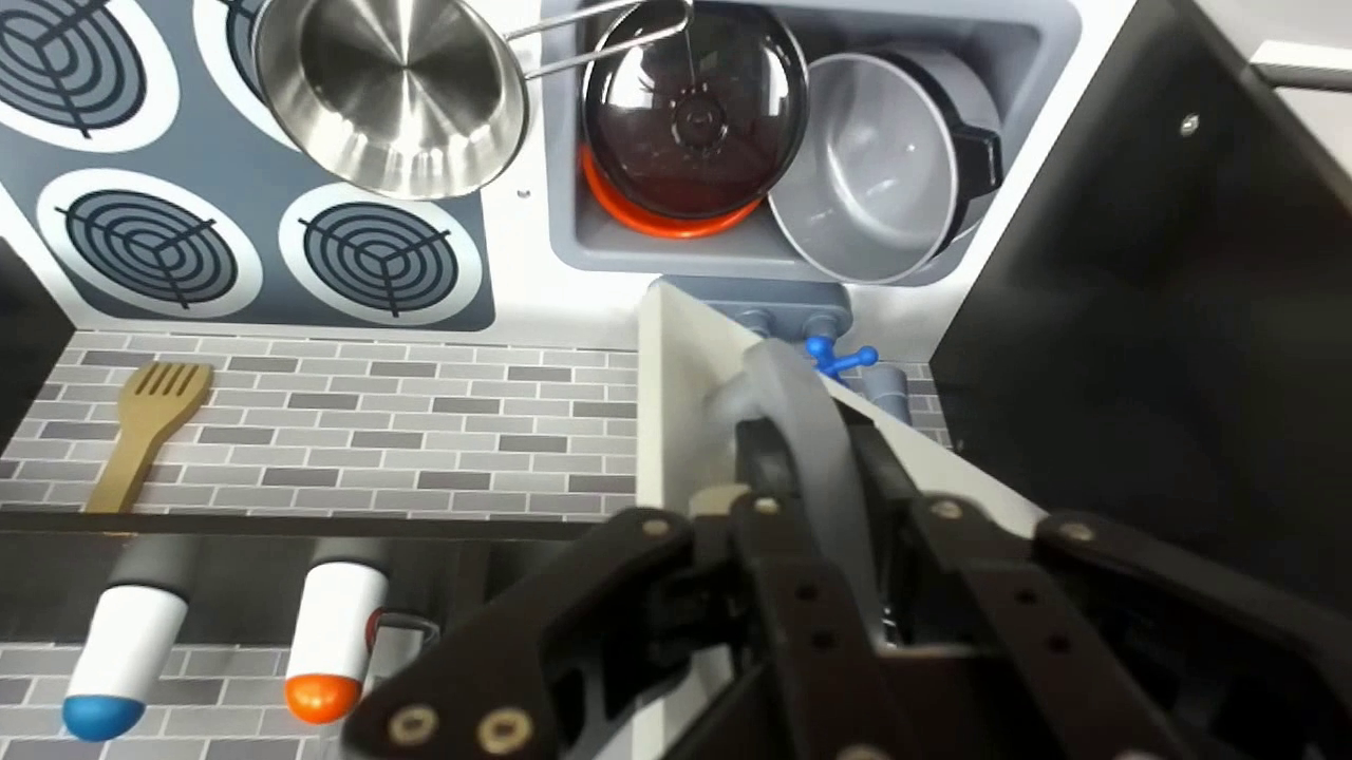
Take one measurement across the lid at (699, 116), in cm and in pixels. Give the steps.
Actual size ≈ 11.9 cm
Edges: (603, 172), (802, 58)
Size in pixels = √((802 - 603)² + (172 - 58)²) = 229 px
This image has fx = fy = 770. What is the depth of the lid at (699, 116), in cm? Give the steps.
Depth = focal length · actual size / size in pixels = 770 · 11.9 / 229 = 40.0 cm
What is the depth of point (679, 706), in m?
0.13
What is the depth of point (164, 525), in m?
0.30
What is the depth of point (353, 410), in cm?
48.9
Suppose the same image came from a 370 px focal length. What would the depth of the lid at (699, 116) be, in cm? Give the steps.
Depth = focal length · actual size / size in pixels = 370 · 11.9 / 229 = 19.2 cm
